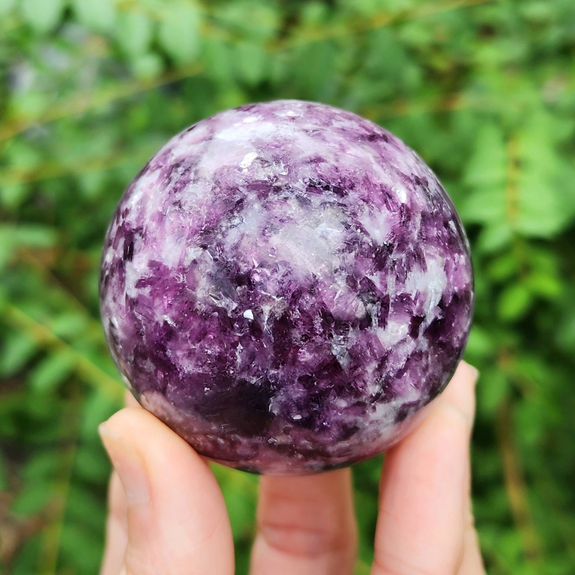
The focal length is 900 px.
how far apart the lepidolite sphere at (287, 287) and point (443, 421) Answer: 6cm
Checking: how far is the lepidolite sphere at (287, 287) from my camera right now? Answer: 15cm
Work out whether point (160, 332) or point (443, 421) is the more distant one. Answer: point (443, 421)
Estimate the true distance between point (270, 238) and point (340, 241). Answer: 1cm
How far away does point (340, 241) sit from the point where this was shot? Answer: 15cm
